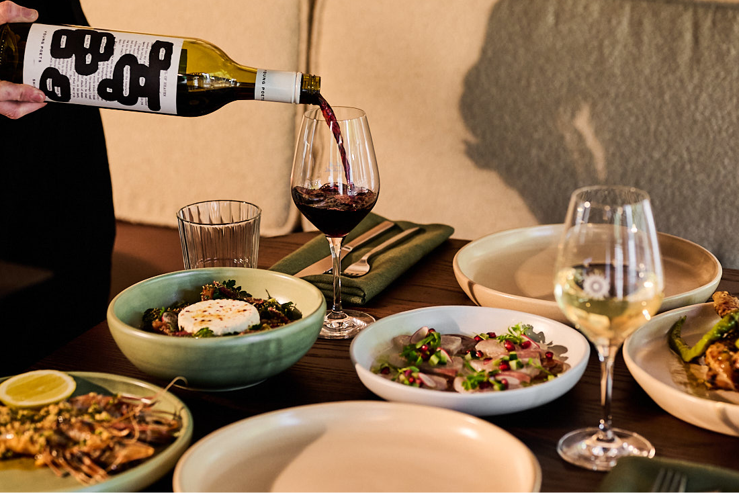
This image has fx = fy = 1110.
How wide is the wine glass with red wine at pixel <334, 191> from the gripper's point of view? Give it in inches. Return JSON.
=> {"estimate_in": 3.2}
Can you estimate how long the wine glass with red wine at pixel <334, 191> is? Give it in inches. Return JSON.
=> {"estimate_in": 9.0}
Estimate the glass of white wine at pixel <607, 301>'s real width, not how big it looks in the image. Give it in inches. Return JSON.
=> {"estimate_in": 3.0}
